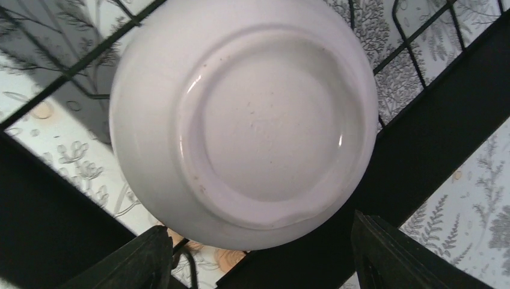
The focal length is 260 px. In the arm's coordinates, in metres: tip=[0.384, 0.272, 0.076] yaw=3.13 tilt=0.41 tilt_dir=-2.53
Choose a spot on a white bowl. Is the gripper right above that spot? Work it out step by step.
White bowl: pixel (243, 111)
Spot straight below the gripper: (261, 238)
Offset right in the image: about -0.009 m
Offset up in the image: about 0.048 m
Image right, in the arm's axes = (cos(yaw), sin(yaw)) = (cos(3.13), sin(3.13)) = (-1.000, 0.012)
Image up, in the arm's axes = (-sin(yaw), cos(yaw)) = (-0.012, -1.000)
Move = offset right * image right + offset up * image up = -0.009 * (-1.000, 0.012) + 0.048 * (-0.012, -1.000) = (0.008, -0.048) m
New position = tip + move = (0.384, 0.272) + (0.008, -0.048) = (0.392, 0.224) m
Distance to move = sqrt(0.008^2 + (-0.048)^2) = 0.049 m
Lined up (within 0.02 m)? 0.049 >= 0.02, so no
